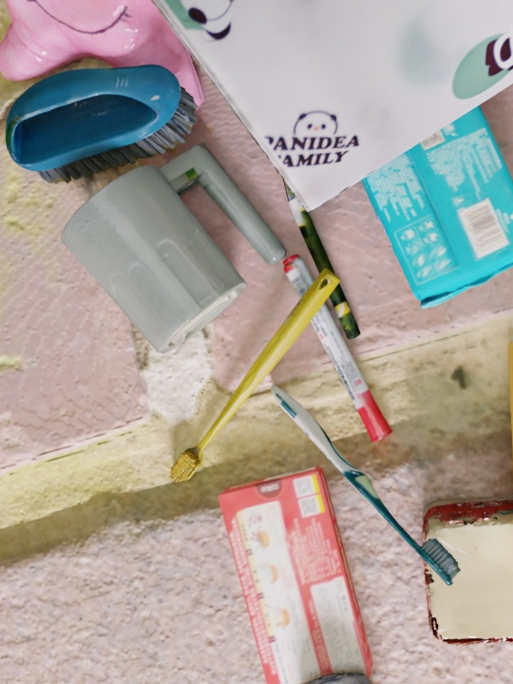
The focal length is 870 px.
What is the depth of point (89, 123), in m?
0.562
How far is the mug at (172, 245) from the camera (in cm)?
60.6
